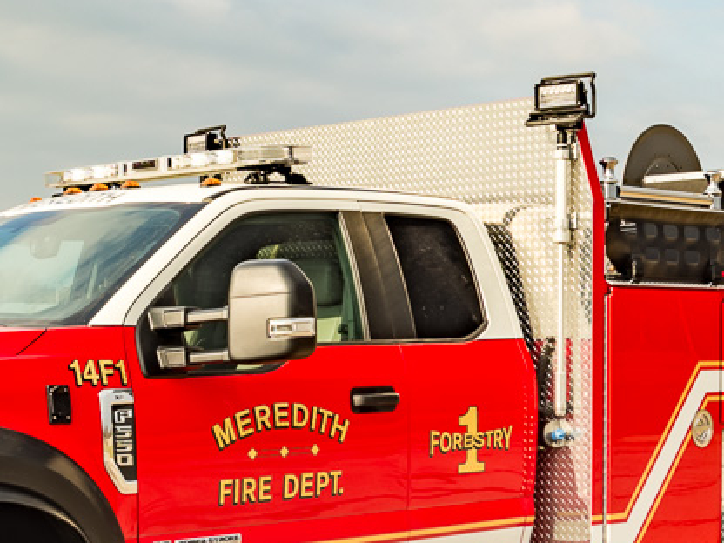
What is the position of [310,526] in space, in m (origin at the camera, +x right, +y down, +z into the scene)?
(-0.18, 0.91, 5.49)

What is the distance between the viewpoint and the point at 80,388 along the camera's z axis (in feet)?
15.7

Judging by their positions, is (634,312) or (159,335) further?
(634,312)

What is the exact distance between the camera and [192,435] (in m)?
5.07

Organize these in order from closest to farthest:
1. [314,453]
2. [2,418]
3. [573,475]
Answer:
1. [2,418]
2. [314,453]
3. [573,475]

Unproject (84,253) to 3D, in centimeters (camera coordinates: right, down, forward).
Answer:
(-98, -7, 543)

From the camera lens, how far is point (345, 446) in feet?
18.4

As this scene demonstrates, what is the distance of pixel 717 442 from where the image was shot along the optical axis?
726 centimetres

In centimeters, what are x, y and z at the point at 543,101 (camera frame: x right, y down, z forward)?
(74, -70, 663)

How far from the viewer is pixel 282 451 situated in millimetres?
5365

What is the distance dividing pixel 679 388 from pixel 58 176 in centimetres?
291

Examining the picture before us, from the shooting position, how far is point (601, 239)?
659 centimetres

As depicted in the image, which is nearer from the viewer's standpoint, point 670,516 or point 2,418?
point 2,418

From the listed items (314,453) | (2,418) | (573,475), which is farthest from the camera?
(573,475)

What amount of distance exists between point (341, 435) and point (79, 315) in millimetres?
1144

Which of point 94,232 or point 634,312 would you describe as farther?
point 634,312

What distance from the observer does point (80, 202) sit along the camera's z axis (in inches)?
233

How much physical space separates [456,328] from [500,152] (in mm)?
1103

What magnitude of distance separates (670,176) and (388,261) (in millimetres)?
2249

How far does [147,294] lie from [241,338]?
0.41m

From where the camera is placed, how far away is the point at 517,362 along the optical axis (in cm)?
643

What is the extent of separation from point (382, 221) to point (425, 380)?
64 centimetres

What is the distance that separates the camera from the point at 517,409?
640cm
